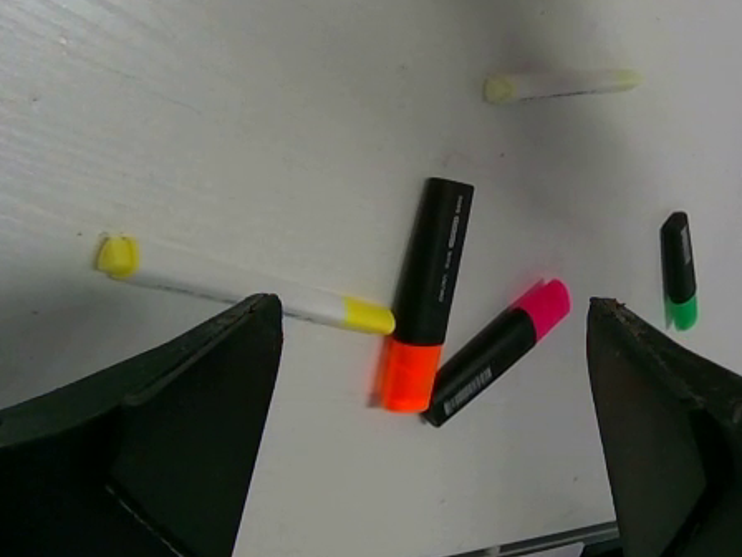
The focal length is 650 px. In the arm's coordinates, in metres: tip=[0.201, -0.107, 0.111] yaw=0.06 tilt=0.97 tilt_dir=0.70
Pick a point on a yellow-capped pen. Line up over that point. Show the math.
Yellow-capped pen: at (148, 264)
Spot straight below the gripper: (206, 215)
Gap right in the image ≈ -0.021 m
Gap up in the image ≈ -0.011 m
Image right, in the arm's axes = (cos(yaw), sin(yaw)) = (cos(0.06), sin(0.06)) = (0.998, 0.060)
Image up, in the arm's axes = (-sin(yaw), cos(yaw)) = (-0.060, 0.998)
Move = gap right × image right + gap up × image up = -0.021 × (0.998, 0.060) + (-0.011) × (-0.060, 0.998) = (-0.020, -0.012) m
Goal = tip + move = (0.201, -0.107) + (-0.020, -0.012) = (0.181, -0.119) m
Distance to move = √((-0.020)² + (-0.012)²) = 0.023 m
Lined up to begin with (within 0.02 m)? 0.023 ≥ 0.02, so no
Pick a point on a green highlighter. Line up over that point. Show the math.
Green highlighter: at (678, 262)
Spot straight below the gripper: (206, 215)
Gap right in the image ≈ 0.349 m
Gap up in the image ≈ -0.124 m
Image right, in the arm's axes = (cos(yaw), sin(yaw)) = (cos(0.06), sin(0.06)) = (0.998, 0.060)
Image up, in the arm's axes = (-sin(yaw), cos(yaw)) = (-0.060, 0.998)
Move = gap right × image right + gap up × image up = 0.349 × (0.998, 0.060) + (-0.124) × (-0.060, 0.998) = (0.356, -0.103) m
Goal = tip + move = (0.201, -0.107) + (0.356, -0.103) = (0.557, -0.210) m
Distance to move = √(0.356² + (-0.103)²) = 0.371 m
Lined up to begin with (within 0.02 m)? 0.371 ≥ 0.02, so no
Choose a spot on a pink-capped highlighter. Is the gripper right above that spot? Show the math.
Pink-capped highlighter: at (517, 330)
Spot straight below the gripper: (206, 215)
Gap right in the image ≈ 0.151 m
Gap up in the image ≈ -0.100 m
Image right, in the arm's axes = (cos(yaw), sin(yaw)) = (cos(0.06), sin(0.06)) = (0.998, 0.060)
Image up, in the arm's axes = (-sin(yaw), cos(yaw)) = (-0.060, 0.998)
Move = gap right × image right + gap up × image up = 0.151 × (0.998, 0.060) + (-0.100) × (-0.060, 0.998) = (0.157, -0.091) m
Goal = tip + move = (0.201, -0.107) + (0.157, -0.091) = (0.358, -0.198) m
Distance to move = √(0.157² + (-0.091)²) = 0.181 m
Lined up (within 0.02 m)? 0.181 ≥ 0.02, so no
